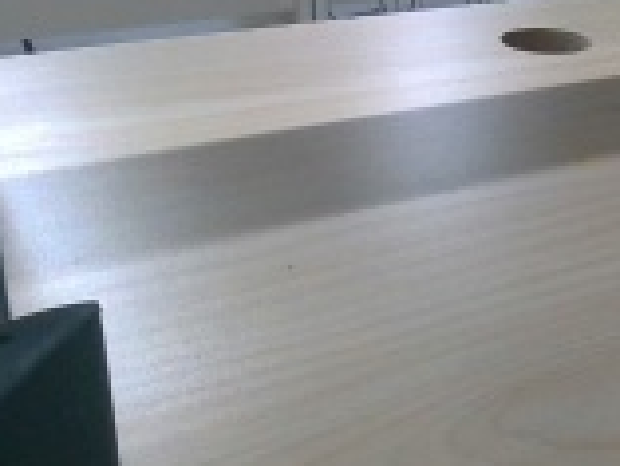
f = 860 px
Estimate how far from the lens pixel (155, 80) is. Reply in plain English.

That's 53.0 centimeters.

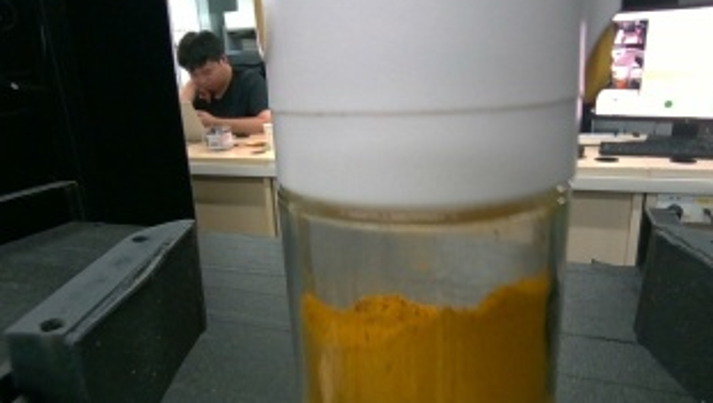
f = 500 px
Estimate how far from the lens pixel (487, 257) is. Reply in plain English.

That's 8.9 centimeters.

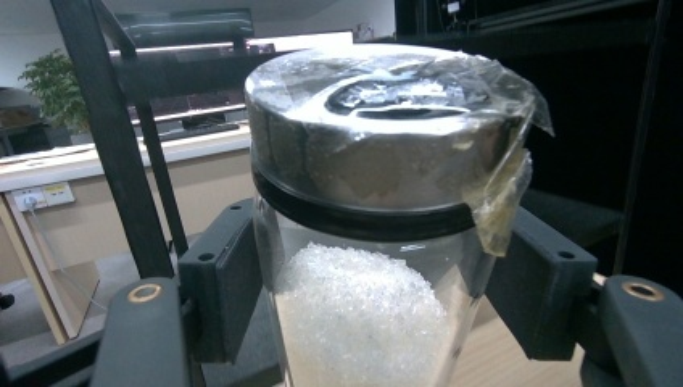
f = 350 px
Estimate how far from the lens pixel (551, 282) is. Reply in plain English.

That's 7.0 centimeters.

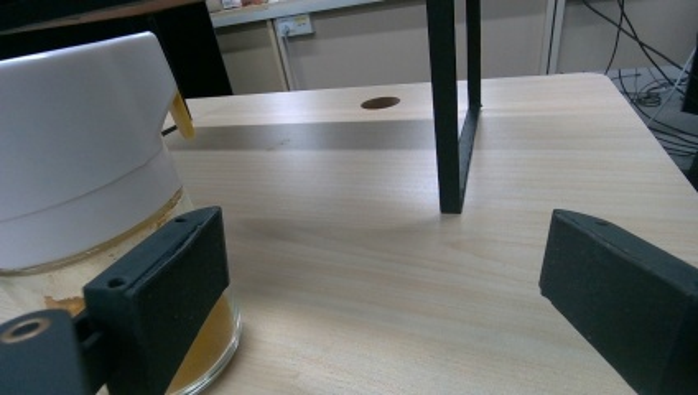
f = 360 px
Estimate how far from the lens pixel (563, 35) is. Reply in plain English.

That's 123.7 centimeters.

